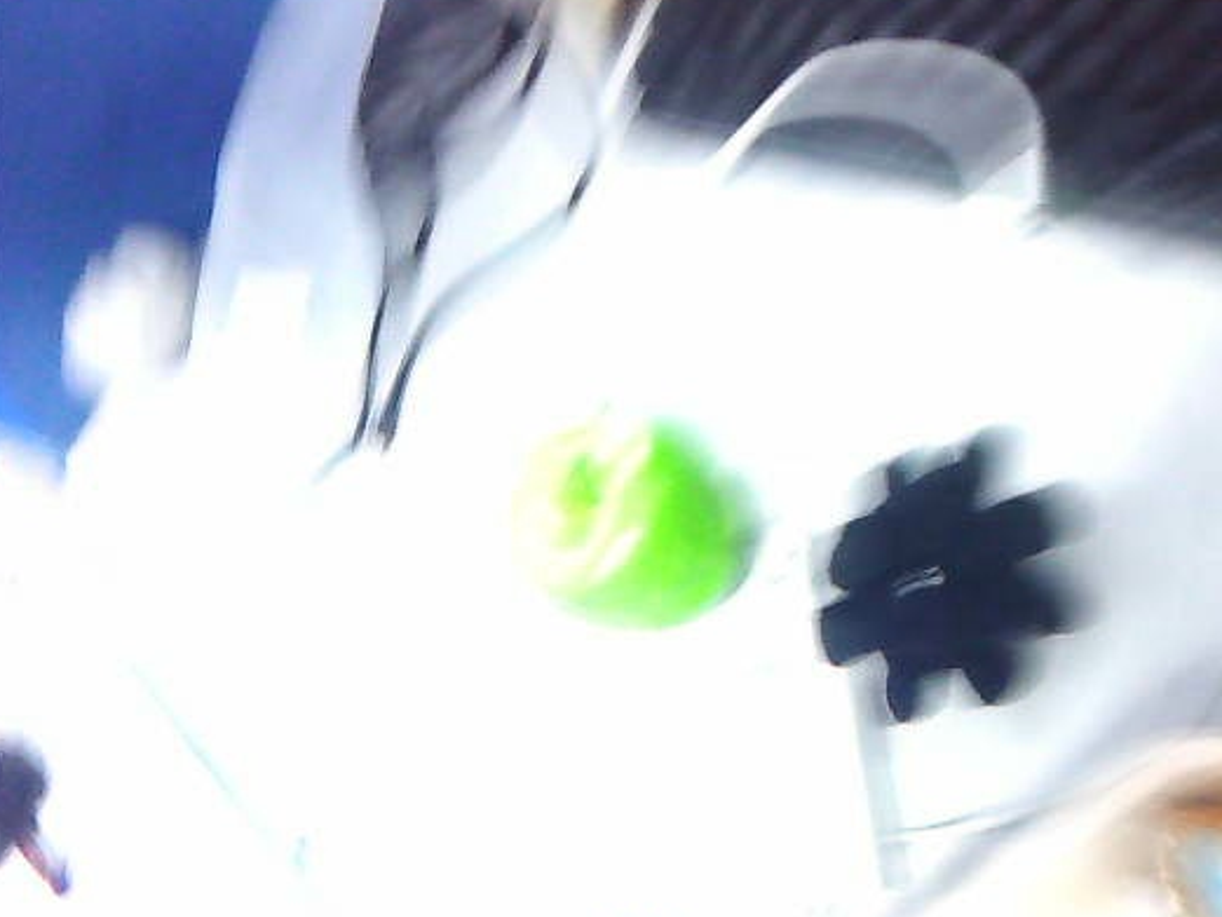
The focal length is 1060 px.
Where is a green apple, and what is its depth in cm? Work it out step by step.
Position in the image: (629, 526)
Edges: (627, 624), (638, 422)
Apparent span = √((638 - 627)² + (624 - 422)²) = 202 px
Real span ≈ 6.5 cm
Distance = focal length · real span / apparent span = 1060 · 6.5 / 202 = 34.1 cm
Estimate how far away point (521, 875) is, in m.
0.390
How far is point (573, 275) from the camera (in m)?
0.456
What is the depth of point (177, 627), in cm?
51.2
